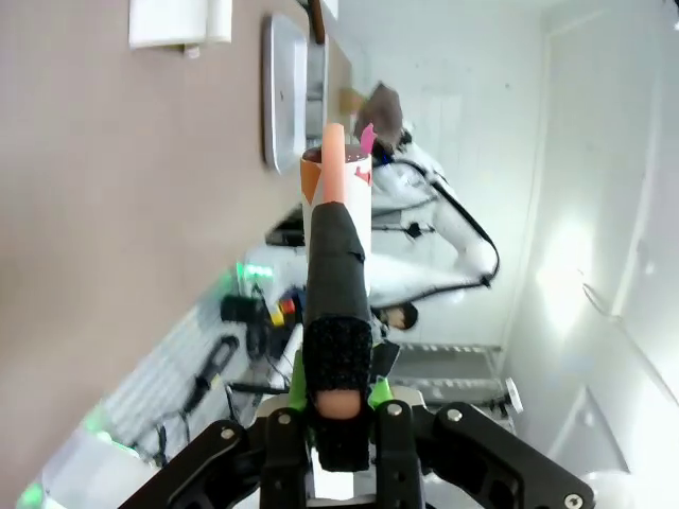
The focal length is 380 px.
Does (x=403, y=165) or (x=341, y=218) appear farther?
(x=403, y=165)

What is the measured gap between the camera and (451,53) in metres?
3.548

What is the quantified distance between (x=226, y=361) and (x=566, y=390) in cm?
288.1

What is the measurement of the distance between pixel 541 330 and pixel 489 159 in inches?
74.57

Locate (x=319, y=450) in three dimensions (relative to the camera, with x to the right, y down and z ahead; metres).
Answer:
(-0.009, 0.060, 0.120)

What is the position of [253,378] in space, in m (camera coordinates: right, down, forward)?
(-0.313, 0.349, 1.226)

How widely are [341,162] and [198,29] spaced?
294mm

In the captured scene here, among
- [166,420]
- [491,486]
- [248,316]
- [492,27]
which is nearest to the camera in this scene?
[491,486]

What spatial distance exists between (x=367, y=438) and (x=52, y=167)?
314 millimetres

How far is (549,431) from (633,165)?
2.301 metres

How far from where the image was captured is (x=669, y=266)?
163.5cm

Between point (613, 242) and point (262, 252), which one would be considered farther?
point (613, 242)

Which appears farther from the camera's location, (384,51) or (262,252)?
(384,51)

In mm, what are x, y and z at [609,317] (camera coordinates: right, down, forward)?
(1846, 306, 2242)

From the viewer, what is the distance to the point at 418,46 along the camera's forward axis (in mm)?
3575

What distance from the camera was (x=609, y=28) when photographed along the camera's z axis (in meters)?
2.015

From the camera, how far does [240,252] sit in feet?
2.309

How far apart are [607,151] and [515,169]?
1.529 m

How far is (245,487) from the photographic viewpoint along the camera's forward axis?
105mm

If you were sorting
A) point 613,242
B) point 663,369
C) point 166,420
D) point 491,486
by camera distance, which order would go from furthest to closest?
point 613,242
point 663,369
point 166,420
point 491,486

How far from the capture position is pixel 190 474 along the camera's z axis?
0.086 metres

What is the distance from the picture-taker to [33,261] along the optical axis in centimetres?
23.5

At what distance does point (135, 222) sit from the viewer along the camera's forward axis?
37.5cm
